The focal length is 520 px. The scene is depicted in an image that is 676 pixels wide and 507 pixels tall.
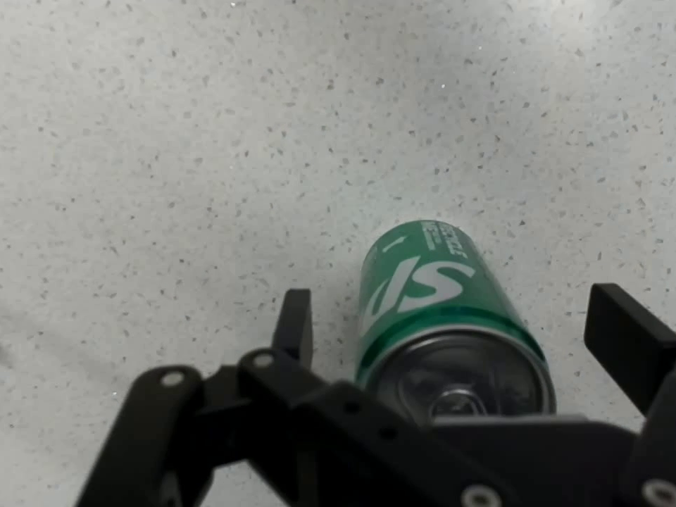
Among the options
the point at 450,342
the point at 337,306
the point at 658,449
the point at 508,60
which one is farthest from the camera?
the point at 337,306

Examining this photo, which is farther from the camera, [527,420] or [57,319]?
[57,319]

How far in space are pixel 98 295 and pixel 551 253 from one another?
0.212m

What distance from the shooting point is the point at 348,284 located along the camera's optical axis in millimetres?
241

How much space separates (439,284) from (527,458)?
0.259 ft

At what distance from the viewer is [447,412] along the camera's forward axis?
5.71 inches

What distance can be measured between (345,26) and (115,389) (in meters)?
0.205

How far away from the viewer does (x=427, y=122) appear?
8.53 inches

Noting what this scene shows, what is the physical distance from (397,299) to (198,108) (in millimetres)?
124

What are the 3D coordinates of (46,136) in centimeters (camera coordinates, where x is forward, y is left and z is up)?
(22.9, 12.7, 5.1)

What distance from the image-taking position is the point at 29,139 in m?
0.230

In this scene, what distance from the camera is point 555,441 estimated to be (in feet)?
0.301

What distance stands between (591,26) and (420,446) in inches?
7.51

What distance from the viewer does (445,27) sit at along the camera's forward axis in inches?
8.08

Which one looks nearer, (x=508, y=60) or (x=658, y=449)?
(x=658, y=449)

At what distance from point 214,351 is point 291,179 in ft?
0.309

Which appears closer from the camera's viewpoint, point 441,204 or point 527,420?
point 527,420

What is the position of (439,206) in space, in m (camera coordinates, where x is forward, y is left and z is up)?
(0.228, -0.045, 0.021)

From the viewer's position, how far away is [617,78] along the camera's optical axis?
20.7 cm

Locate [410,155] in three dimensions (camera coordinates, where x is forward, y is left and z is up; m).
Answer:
(0.221, -0.031, 0.042)

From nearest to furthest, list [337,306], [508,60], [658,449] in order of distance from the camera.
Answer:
1. [658,449]
2. [508,60]
3. [337,306]

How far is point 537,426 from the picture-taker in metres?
0.096

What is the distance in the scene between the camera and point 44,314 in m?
0.254
